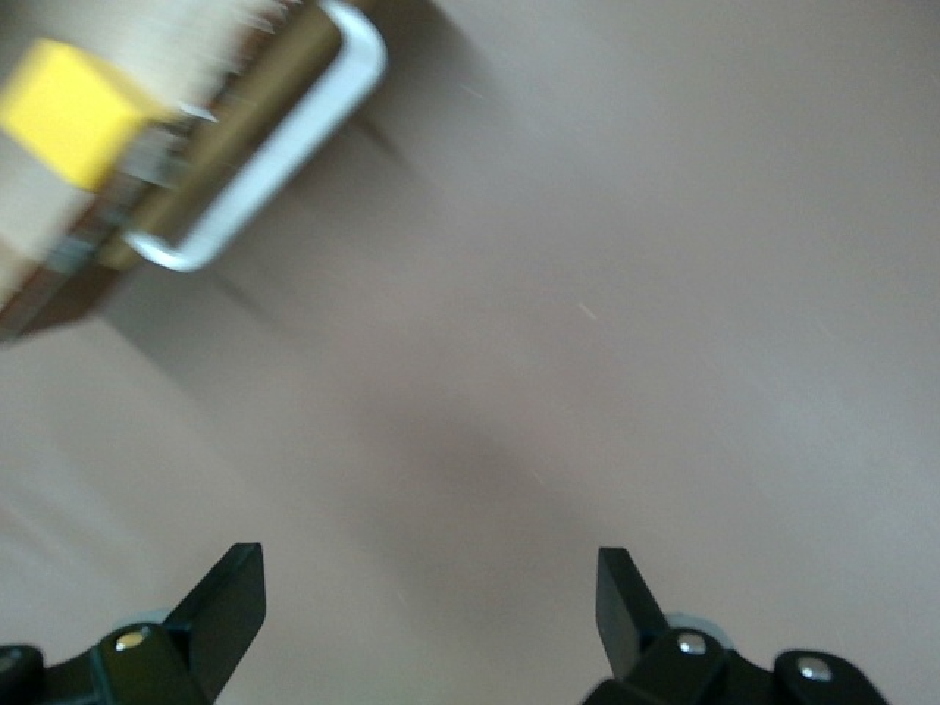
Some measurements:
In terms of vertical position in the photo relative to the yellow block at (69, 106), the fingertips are further down.
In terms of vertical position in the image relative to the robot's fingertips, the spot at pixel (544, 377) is further up.
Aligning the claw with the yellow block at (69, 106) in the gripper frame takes 7 in to the left and 7 in up.
